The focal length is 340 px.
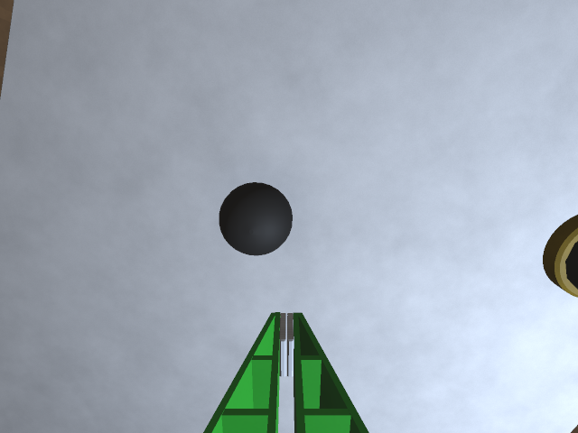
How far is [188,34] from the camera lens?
0.295 metres

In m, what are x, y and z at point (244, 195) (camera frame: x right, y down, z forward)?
(-0.037, -0.018, 0.284)

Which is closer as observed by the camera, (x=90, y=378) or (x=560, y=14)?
(x=560, y=14)

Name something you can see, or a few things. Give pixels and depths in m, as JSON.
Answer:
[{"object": "ball", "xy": [256, 218], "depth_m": 0.277}]

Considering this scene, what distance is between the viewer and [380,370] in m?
0.398

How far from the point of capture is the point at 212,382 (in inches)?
16.20

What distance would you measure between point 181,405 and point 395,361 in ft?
0.879

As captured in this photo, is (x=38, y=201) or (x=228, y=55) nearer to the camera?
(x=228, y=55)

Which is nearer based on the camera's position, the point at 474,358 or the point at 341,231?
the point at 341,231

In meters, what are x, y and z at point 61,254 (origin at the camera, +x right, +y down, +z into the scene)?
(-0.244, 0.041, 0.364)

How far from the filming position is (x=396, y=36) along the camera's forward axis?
29.1 cm

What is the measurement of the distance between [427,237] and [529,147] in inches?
4.83

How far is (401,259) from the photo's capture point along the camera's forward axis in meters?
0.354

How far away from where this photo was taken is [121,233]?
0.355 metres

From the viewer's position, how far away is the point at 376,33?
0.291 metres

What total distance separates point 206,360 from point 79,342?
0.490 feet

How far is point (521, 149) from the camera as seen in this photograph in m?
0.316

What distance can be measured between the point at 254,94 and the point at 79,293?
29.0cm
